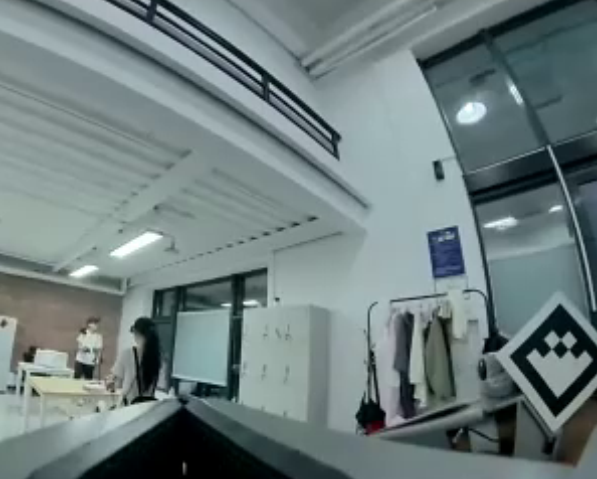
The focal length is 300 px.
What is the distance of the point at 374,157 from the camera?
372.5 cm

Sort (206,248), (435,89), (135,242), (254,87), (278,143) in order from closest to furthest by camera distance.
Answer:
1. (278,143)
2. (254,87)
3. (135,242)
4. (435,89)
5. (206,248)

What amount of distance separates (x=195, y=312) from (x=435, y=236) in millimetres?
3938

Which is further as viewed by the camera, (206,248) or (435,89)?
(206,248)

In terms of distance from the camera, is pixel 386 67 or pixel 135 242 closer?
pixel 135 242

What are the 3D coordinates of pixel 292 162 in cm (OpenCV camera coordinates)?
(-3.3, -63.1, 251.8)

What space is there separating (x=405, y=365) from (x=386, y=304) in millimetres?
647

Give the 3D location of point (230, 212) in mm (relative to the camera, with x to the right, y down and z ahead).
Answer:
(-778, -325, 3503)

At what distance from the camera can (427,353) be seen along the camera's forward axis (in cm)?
240.7

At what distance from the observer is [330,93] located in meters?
4.365

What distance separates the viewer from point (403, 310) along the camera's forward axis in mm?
2826

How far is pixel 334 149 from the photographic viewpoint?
3.891 meters

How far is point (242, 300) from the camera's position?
15.546 ft

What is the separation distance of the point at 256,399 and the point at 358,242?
2.064 meters

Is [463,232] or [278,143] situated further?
[463,232]

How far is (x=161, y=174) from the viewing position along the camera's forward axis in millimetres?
2597

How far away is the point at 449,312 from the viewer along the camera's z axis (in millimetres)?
2573

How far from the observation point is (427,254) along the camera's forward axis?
3.117m

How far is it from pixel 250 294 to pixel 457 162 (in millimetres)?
3267

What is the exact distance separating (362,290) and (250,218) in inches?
60.70

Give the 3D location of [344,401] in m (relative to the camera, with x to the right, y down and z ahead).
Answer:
(0.567, 1.684, 3.117)

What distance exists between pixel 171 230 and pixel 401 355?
307.2 cm

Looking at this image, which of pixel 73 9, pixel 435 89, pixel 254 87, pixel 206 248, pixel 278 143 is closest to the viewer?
pixel 73 9
